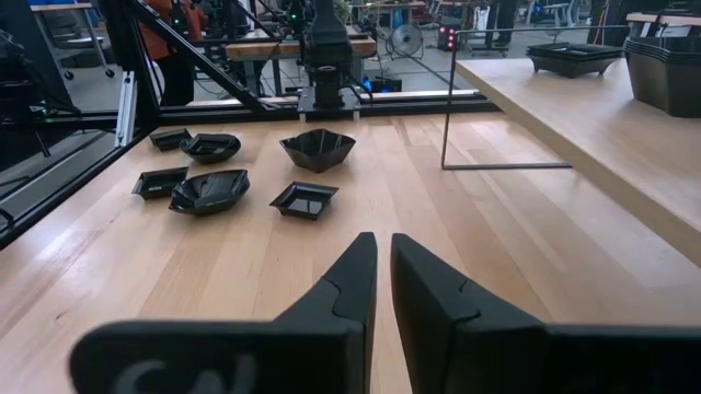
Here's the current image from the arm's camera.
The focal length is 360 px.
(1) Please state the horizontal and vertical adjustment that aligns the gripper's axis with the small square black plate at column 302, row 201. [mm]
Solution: left by 69; down by 102
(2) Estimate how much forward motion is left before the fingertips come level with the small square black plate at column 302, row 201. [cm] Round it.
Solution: 31
